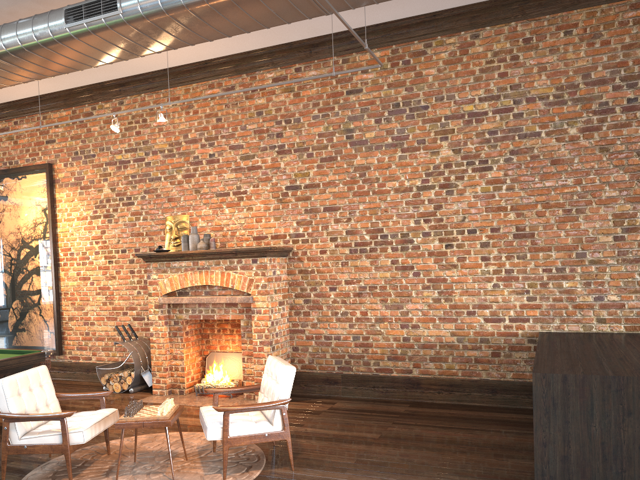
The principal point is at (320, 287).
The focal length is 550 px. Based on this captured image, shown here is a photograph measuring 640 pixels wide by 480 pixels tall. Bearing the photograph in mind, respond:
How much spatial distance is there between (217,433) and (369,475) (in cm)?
122

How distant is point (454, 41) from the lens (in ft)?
20.4

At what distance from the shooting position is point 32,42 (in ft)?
16.0

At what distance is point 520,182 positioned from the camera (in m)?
6.03

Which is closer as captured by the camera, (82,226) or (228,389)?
(228,389)

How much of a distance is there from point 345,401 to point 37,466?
132 inches

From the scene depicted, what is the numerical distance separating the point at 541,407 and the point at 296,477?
1905mm

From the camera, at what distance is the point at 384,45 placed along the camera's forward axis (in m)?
6.52

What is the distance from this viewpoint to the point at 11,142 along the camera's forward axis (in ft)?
29.4

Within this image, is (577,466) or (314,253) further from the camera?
(314,253)

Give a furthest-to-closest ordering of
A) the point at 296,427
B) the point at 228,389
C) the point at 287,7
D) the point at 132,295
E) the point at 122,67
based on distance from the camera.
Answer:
the point at 132,295 > the point at 122,67 > the point at 296,427 > the point at 228,389 > the point at 287,7

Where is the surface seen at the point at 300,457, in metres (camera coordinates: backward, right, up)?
(-4.78, -0.16, -1.47)

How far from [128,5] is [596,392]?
454 cm

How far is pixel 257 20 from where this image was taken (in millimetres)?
4550

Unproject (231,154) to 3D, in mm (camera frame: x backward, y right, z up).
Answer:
(-7399, -1181, 1771)

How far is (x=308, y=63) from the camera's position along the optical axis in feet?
22.7

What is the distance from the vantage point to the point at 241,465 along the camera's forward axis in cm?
460

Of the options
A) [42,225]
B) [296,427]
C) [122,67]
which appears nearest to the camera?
[296,427]

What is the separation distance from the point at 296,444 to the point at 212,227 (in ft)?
11.6

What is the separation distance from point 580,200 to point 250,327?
4.01 m

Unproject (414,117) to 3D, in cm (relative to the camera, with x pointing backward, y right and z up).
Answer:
(-643, 110, 197)

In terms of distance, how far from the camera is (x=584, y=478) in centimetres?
378

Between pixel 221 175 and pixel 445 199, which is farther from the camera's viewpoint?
pixel 221 175
